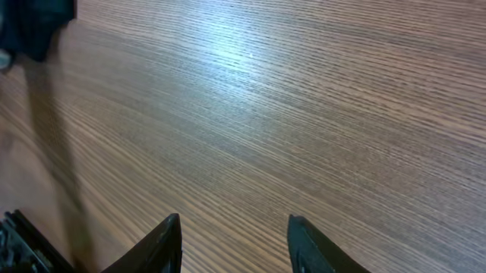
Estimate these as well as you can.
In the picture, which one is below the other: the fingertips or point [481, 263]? Point [481, 263].
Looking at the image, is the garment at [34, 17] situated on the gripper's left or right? Left.
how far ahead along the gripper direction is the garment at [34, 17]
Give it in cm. 31.9 centimetres.
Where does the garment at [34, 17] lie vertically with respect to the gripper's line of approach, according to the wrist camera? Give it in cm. 8.0 centimetres up.
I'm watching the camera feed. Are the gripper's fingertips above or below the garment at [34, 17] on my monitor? Below.
